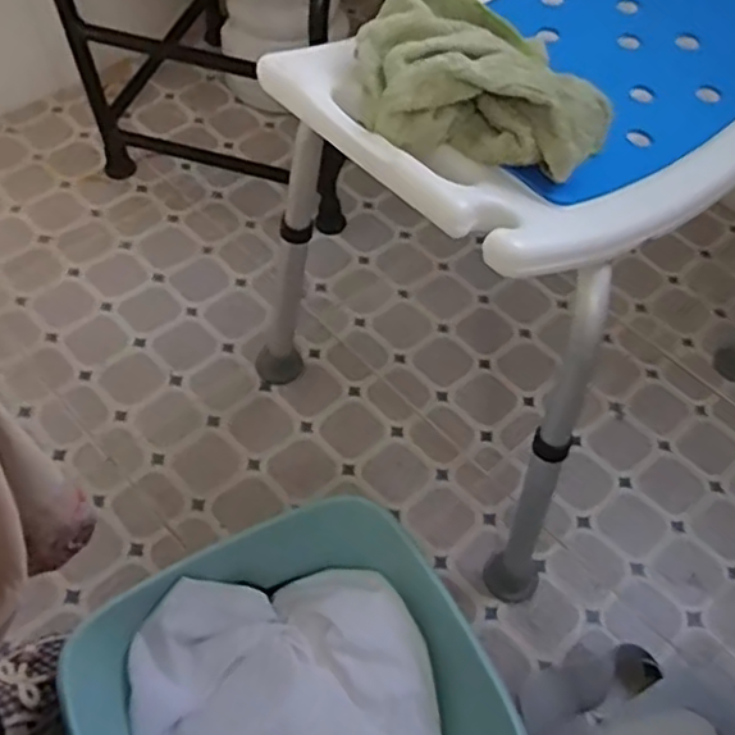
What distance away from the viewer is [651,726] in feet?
2.264

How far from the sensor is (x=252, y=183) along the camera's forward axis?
1137mm

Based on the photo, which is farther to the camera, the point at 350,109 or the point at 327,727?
the point at 327,727

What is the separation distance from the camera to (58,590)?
2.676ft

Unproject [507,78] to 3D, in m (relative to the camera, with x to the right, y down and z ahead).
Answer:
(0.090, -0.183, 0.509)

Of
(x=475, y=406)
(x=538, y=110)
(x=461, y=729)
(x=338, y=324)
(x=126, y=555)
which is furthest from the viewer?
(x=338, y=324)

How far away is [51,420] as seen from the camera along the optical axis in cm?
93.8

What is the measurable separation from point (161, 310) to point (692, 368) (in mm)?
677

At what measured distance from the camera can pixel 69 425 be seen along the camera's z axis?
3.056 feet

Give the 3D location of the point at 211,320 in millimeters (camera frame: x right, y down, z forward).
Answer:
(-193, -58, 1019)

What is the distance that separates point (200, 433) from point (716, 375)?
2.087 feet

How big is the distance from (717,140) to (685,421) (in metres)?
0.438

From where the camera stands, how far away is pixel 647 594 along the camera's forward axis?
32.17 inches

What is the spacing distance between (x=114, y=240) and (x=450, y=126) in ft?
2.209

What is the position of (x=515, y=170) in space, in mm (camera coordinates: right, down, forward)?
(102, -134, 543)

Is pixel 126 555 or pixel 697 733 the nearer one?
pixel 697 733

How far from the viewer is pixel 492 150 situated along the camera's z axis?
53.0 centimetres

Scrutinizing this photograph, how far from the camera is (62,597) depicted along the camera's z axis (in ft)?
2.671

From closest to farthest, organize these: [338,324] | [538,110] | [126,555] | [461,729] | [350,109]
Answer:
[538,110] < [350,109] < [461,729] < [126,555] < [338,324]

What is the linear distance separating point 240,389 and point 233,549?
26.2 cm

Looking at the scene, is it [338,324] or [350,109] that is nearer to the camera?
[350,109]

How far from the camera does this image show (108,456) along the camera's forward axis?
0.899 m

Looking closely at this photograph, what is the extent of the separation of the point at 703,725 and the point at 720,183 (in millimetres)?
472
